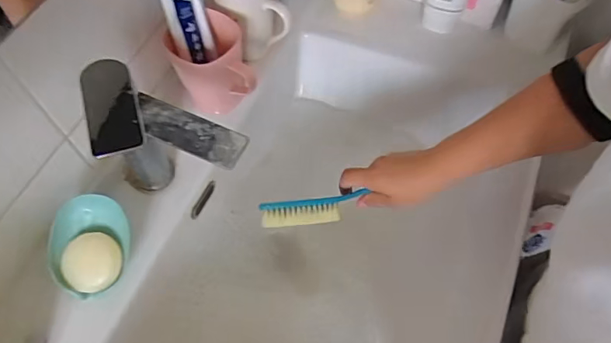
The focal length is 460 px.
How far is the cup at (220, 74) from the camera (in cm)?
58.9
